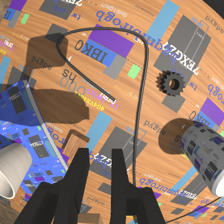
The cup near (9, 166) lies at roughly 17.3 cm from the camera.
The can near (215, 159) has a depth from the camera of 13.4 cm.
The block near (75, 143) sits 22.6 cm from the camera.
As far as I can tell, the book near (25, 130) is 22.6 cm from the camera.
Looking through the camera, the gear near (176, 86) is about 19.8 cm away.
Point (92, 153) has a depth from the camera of 24.8 cm.
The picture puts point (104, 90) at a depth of 21.6 cm.
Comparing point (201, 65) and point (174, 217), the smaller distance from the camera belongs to point (201, 65).
